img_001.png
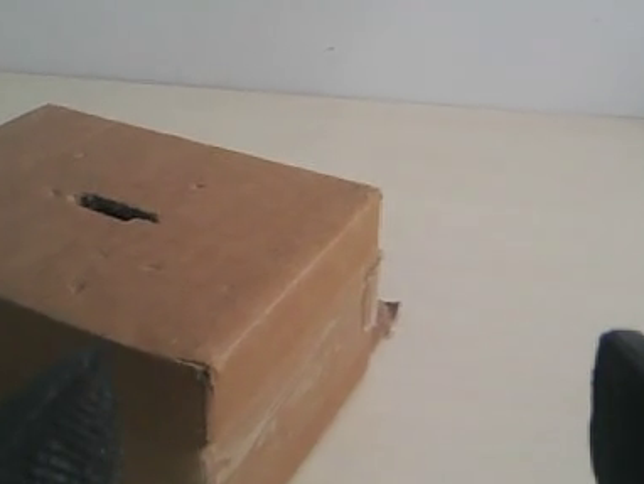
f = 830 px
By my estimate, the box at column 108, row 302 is 29 cm from the camera.
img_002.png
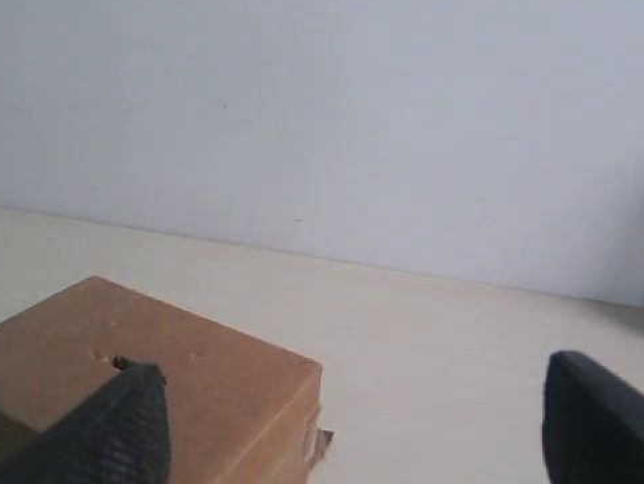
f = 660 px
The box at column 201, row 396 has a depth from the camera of 39 cm.
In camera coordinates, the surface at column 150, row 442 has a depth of 11 cm.
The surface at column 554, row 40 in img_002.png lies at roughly 62 cm from the camera.
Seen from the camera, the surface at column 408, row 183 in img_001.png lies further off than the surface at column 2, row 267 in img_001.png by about 27 cm.
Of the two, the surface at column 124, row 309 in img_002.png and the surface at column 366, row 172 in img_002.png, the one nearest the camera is the surface at column 124, row 309 in img_002.png.
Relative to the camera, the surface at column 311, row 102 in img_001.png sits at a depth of 69 cm.
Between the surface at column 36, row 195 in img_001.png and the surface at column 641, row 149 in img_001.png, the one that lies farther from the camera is the surface at column 641, row 149 in img_001.png.
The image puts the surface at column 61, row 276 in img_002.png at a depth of 69 cm.
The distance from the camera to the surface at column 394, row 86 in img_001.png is 69 cm.
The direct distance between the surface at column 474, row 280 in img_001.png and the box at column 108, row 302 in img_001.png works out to 25 cm.
